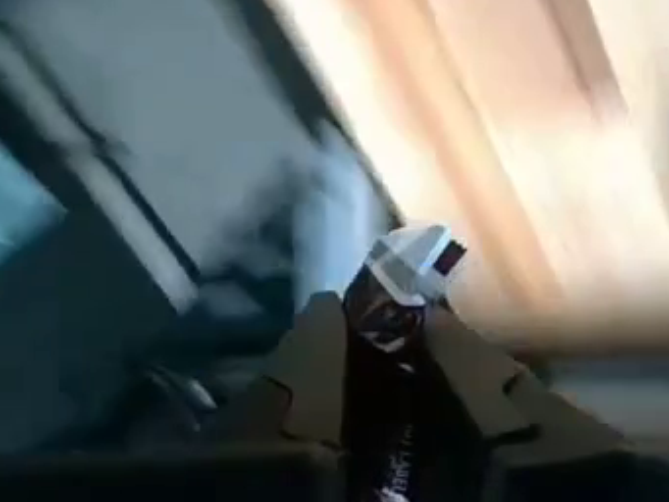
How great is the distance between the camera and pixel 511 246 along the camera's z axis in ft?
0.781

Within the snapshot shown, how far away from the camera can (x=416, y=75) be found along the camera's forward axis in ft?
0.688

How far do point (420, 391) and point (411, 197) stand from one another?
170 mm

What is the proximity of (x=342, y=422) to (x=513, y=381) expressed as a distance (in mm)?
22

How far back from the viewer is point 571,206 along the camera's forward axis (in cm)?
21.4

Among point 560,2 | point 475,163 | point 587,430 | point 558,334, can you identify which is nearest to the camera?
point 587,430

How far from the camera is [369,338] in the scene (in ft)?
0.298

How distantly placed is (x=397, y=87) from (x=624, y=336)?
0.411ft

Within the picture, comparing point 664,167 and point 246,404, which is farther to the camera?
point 664,167

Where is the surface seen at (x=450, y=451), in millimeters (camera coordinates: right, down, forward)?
(13, 22, 71)

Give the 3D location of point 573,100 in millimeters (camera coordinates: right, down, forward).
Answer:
(72, -45, 189)

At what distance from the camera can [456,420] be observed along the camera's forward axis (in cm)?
6.9

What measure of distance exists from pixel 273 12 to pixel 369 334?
163 mm

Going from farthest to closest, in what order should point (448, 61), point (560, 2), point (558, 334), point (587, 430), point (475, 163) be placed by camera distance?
point (558, 334) → point (475, 163) → point (448, 61) → point (560, 2) → point (587, 430)

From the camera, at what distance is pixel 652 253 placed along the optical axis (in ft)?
0.692

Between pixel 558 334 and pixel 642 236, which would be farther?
pixel 558 334

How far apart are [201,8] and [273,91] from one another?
42 millimetres

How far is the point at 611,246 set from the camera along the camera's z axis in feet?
0.713

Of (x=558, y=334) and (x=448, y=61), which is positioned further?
(x=558, y=334)

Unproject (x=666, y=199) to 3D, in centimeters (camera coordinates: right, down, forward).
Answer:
(10.2, -1.6, 19.6)

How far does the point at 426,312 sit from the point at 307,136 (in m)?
0.167

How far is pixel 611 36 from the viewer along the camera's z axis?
17.3 cm

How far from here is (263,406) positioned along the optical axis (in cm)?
6.8
